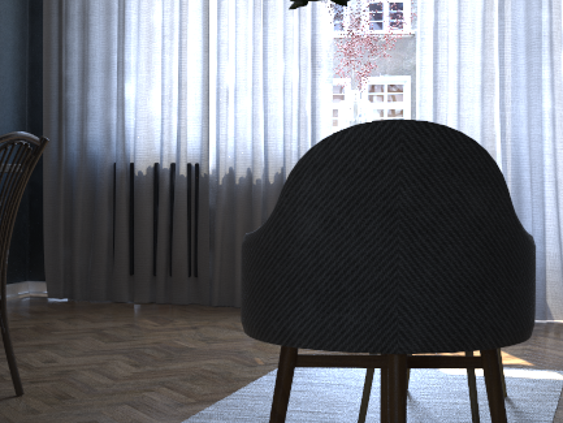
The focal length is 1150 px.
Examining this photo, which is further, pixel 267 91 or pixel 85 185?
pixel 85 185

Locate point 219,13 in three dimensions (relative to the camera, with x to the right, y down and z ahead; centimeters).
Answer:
(-32, -101, 590)

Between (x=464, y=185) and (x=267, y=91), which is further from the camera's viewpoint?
(x=267, y=91)

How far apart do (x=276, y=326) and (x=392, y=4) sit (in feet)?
13.1

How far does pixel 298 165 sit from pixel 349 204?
14 cm

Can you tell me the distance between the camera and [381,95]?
20.1 ft

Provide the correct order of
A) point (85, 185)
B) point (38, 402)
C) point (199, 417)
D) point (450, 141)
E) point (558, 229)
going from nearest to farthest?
point (450, 141) → point (199, 417) → point (38, 402) → point (558, 229) → point (85, 185)

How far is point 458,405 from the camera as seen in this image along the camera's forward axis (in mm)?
3491

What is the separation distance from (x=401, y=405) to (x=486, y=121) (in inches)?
135

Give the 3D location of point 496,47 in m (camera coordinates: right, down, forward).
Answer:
(1.04, -0.80, 5.55)

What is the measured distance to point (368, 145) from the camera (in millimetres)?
2189

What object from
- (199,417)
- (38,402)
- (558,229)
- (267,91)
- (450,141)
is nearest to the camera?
(450,141)

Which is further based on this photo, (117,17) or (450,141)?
(117,17)

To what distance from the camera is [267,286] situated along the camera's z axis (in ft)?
7.79

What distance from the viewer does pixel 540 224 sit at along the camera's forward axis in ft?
17.9

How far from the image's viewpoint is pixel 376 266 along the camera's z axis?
87.9 inches

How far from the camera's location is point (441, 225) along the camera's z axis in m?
2.23

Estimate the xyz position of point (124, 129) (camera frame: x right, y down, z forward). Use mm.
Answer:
(-830, -434, 6120)

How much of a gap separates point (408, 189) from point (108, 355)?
2.46 metres

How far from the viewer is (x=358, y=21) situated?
18.8 ft

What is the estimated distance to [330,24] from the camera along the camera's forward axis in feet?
19.0

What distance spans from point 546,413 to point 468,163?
4.62 ft

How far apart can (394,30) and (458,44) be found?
22.6 inches
